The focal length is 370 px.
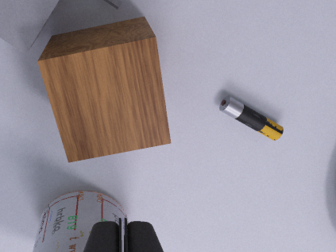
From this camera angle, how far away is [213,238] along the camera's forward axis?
0.29 m

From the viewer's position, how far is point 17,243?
270mm

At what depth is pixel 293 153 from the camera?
271 millimetres

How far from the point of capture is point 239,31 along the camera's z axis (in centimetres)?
22.9

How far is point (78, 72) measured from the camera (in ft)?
0.56

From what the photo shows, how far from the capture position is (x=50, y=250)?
0.671 ft

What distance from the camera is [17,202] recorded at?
255mm
